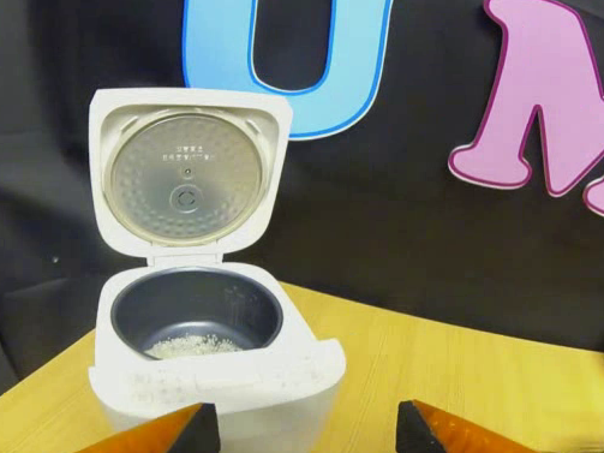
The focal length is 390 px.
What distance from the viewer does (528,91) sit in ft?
1.272

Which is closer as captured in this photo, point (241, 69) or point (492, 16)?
point (492, 16)

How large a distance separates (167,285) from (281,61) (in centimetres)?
36.8

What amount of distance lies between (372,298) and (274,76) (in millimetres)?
454

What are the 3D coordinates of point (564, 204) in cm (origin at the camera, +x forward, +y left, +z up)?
(45.3, -37.0, 3.9)

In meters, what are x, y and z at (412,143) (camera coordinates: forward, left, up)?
(0.481, -0.144, 0.125)

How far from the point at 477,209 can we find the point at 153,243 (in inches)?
17.76

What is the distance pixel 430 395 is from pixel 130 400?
43.2 centimetres

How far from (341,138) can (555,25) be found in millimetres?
336

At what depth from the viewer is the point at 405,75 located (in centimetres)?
43.3

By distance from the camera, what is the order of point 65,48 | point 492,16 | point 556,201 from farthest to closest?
point 65,48 > point 556,201 > point 492,16

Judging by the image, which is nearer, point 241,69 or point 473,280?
point 241,69

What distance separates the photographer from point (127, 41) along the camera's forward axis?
50.2 cm

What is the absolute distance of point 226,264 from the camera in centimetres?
53.4

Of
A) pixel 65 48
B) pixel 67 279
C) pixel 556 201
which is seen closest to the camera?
pixel 556 201

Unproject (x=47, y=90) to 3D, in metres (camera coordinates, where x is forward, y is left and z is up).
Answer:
(0.583, 0.490, 0.301)

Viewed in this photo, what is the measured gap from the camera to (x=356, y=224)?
587 millimetres

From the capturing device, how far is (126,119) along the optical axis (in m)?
0.383

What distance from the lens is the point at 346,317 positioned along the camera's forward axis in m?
0.672

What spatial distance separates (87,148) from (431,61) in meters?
0.614

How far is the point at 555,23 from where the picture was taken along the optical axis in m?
0.325

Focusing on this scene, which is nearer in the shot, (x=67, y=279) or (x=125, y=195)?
(x=125, y=195)

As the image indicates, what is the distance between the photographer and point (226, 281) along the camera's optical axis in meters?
0.513
